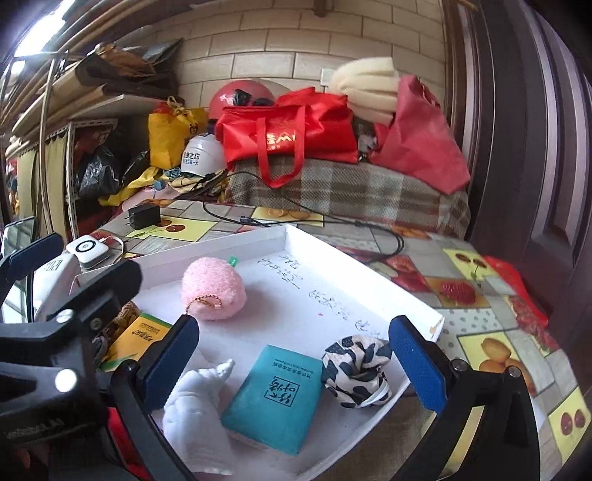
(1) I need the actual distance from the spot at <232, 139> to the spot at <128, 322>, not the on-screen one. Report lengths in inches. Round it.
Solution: 22 inches
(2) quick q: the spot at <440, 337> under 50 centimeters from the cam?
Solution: yes
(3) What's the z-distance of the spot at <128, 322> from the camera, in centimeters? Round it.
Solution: 16 centimeters
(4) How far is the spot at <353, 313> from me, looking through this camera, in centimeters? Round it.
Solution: 23 centimeters
